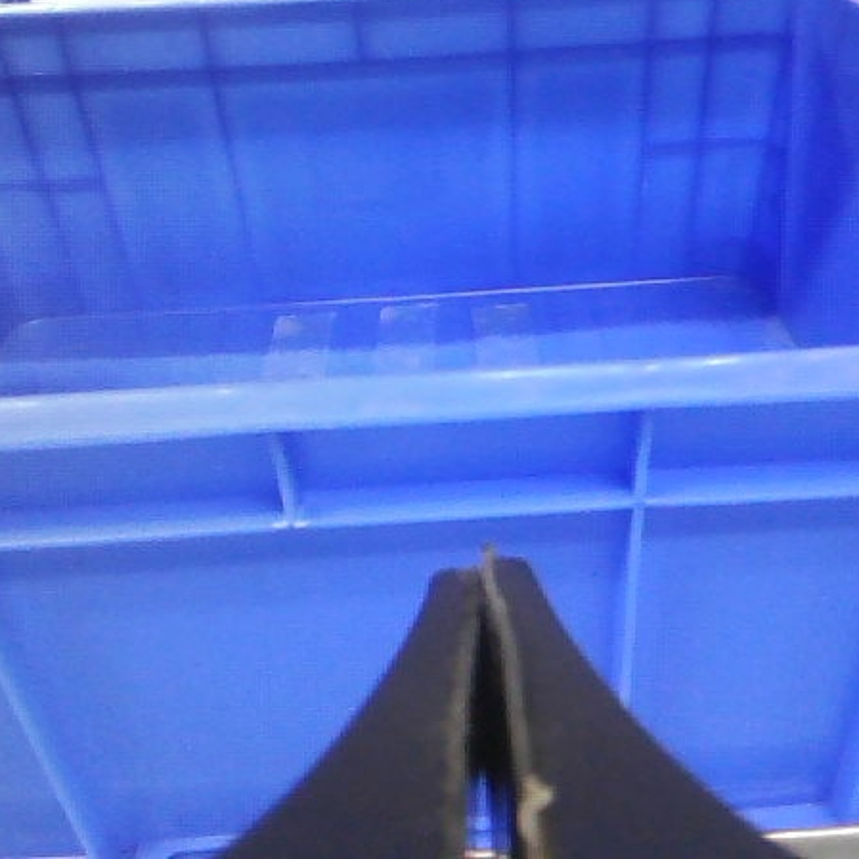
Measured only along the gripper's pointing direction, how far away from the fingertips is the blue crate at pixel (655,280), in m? around 0.363 m
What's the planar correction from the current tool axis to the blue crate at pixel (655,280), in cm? right by 9.4 cm, down by 4.9 cm
